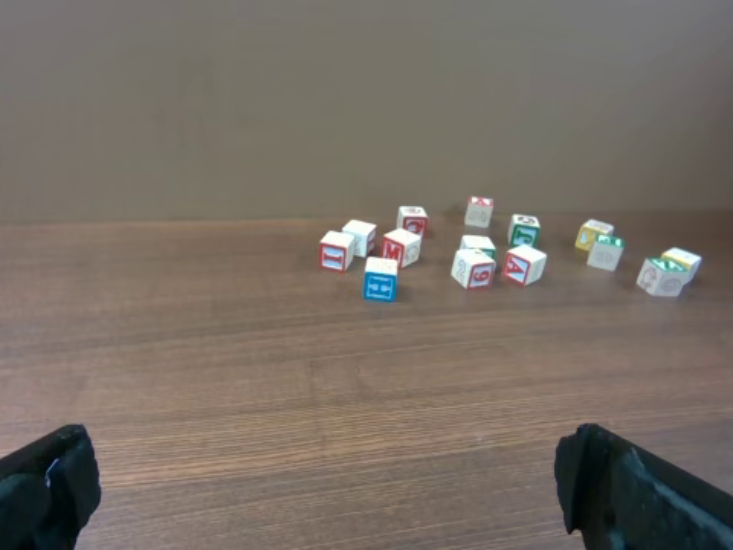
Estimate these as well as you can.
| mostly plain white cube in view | YES |
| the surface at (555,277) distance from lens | 21.6 inches |
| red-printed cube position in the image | (471,271) |
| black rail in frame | NO |
